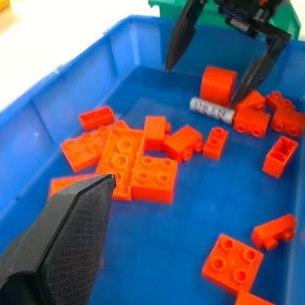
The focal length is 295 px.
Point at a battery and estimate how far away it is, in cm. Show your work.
Pixel: (211, 109)
Edge pixels: (189, 102), (233, 117)
Span in the image = √((233 − 189)² + (117 − 102)²) = 46 px
True span ≈ 4.6 cm
Depth = focal length × true span ÷ span in the image = 295 × 4.6 ÷ 46 = 29.5 cm
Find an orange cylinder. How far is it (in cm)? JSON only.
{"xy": [219, 84], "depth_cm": 28.7}
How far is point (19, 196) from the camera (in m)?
0.218
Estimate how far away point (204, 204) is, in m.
0.221
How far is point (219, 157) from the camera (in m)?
0.250
